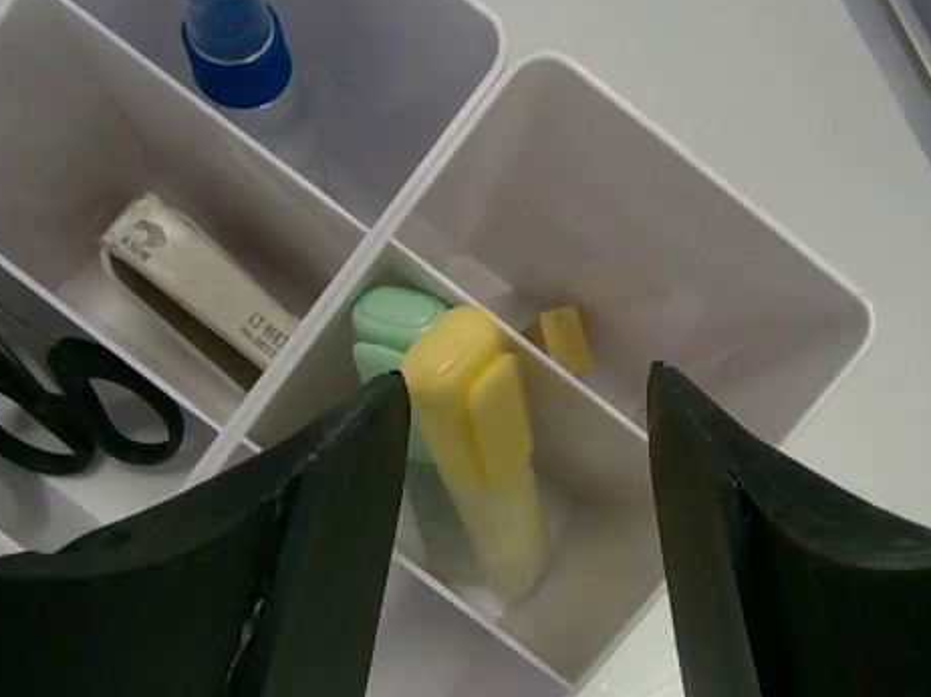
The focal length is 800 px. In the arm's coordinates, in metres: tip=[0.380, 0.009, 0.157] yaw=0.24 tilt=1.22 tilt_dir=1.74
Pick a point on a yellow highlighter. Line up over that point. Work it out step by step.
Yellow highlighter: pixel (462, 371)
Where the gripper would land: (506, 416)
Offset right in the image ≈ -0.010 m
Offset up in the image ≈ 0.008 m
Image right, in the arm's axes = (cos(yaw), sin(yaw)) = (cos(0.24), sin(0.24)) = (0.971, 0.238)
Image up, in the arm's axes = (-sin(yaw), cos(yaw)) = (-0.238, 0.971)
Move = offset right × image right + offset up × image up = -0.010 × (0.971, 0.238) + 0.008 × (-0.238, 0.971) = (-0.012, 0.005) m
New position = tip + move = (0.380, 0.009) + (-0.012, 0.005) = (0.368, 0.014) m
Distance to move = √((-0.012)² + 0.005²) = 0.013 m
Lined up to begin with (within 0.02 m)? 0.013 < 0.02, so yes
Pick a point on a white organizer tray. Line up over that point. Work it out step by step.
White organizer tray: pixel (516, 194)
Where the gripper would land: (506, 416)
Offset right in the image ≈ 0.005 m
Offset up in the image ≈ 0.064 m
Image right, in the arm's axes = (cos(yaw), sin(yaw)) = (cos(0.24), sin(0.24)) = (0.971, 0.238)
Image up, in the arm's axes = (-sin(yaw), cos(yaw)) = (-0.238, 0.971)
Move = offset right × image right + offset up × image up = 0.005 × (0.971, 0.238) + 0.064 × (-0.238, 0.971) = (-0.010, 0.063) m
New position = tip + move = (0.380, 0.009) + (-0.010, 0.063) = (0.370, 0.072) m
Distance to move = √((-0.010)² + 0.063²) = 0.064 m
Lined up to begin with (within 0.02 m)? 0.064 ≥ 0.02, so no
